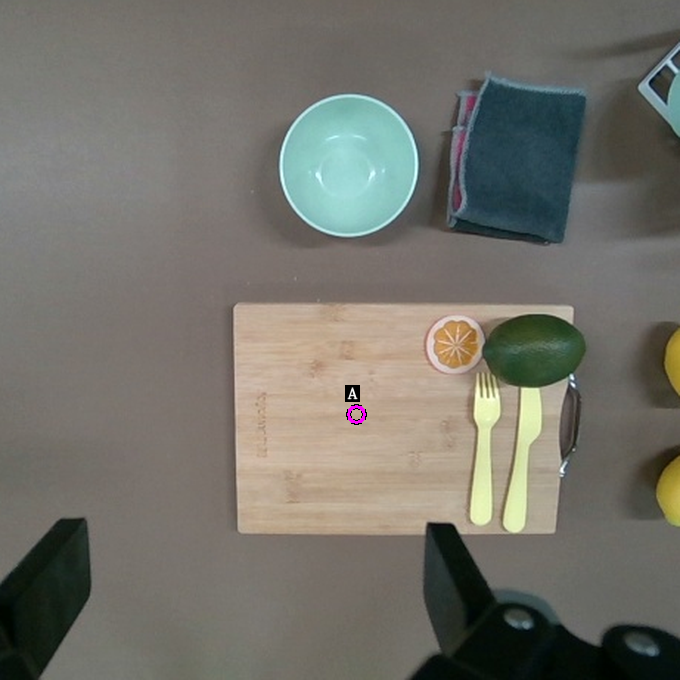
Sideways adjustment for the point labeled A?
Right 70 millimeters.

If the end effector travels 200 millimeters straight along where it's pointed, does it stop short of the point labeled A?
Yes.

